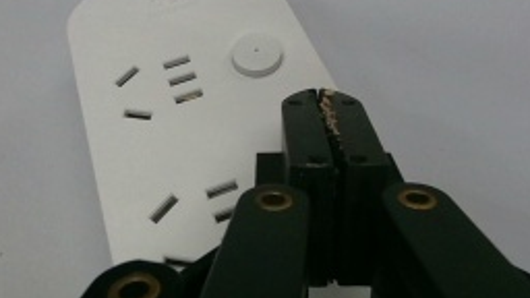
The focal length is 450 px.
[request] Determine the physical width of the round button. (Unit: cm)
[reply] The round button has a width of 1.4cm.
